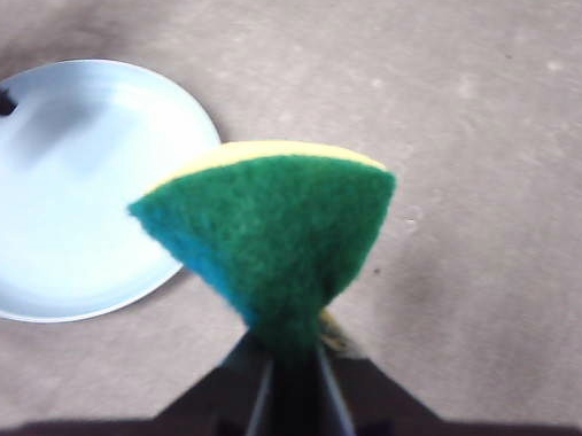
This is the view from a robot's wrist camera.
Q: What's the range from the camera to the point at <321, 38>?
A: Roughly 45.6 cm.
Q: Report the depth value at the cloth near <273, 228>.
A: 9.5 cm, roughly.
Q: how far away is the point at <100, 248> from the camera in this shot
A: Depth: 35.6 cm.
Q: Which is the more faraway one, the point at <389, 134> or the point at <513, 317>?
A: The point at <389, 134>, I'd say.
